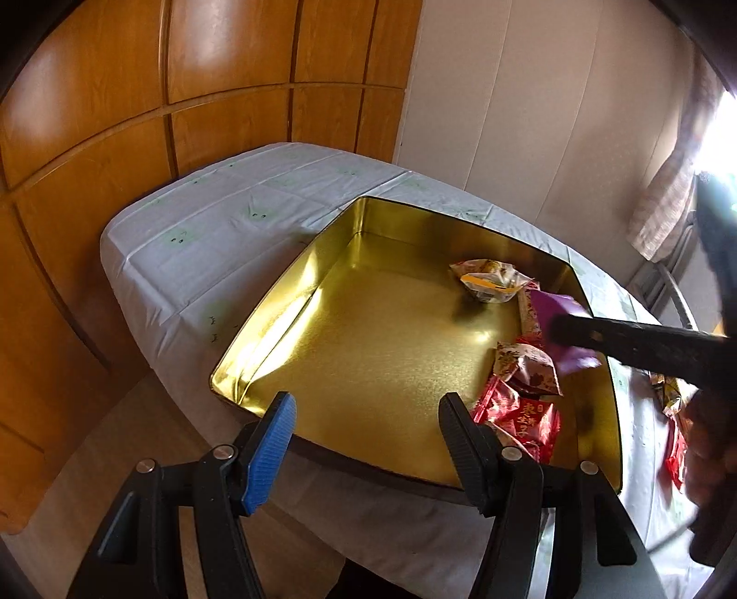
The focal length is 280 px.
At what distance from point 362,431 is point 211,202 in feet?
1.312

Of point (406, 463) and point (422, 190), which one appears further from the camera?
point (422, 190)

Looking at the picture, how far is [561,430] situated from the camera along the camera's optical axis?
18.8 centimetres

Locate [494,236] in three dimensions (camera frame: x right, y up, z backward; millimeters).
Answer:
(149, 99, -295)

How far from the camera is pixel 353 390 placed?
20.2cm

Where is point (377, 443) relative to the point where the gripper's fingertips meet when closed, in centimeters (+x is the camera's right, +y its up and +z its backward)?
(0.7, -4.7, -4.7)

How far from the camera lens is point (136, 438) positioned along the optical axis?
565 mm

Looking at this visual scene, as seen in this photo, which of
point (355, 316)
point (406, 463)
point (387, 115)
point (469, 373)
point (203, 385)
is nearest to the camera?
point (406, 463)

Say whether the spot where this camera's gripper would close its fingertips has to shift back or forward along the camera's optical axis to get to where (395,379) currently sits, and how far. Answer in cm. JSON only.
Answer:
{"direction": "forward", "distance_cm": 8.1}

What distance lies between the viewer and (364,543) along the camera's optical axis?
0.137 meters

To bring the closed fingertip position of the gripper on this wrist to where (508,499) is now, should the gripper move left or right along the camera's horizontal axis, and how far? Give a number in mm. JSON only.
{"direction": "right", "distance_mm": 35}

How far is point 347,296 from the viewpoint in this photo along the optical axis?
0.869 ft

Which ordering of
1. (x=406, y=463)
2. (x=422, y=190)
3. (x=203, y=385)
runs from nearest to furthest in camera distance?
(x=406, y=463) → (x=203, y=385) → (x=422, y=190)

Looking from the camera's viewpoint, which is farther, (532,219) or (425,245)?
(532,219)

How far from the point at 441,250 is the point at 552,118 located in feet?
3.771

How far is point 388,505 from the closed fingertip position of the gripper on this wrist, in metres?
0.084

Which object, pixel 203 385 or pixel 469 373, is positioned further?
pixel 469 373

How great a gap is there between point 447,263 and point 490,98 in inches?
46.18

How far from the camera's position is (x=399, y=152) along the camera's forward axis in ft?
4.291

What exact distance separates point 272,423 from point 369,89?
1221 millimetres

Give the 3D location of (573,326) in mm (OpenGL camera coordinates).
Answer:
(120, -3, -132)

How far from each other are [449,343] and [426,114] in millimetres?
1353

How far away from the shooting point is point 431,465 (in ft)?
0.559

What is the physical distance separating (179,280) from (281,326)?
0.142 metres

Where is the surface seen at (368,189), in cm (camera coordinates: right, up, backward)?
(0.3, 22.0, -43.6)

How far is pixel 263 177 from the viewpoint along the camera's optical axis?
0.443 metres

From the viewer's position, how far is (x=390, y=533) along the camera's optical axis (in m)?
0.140
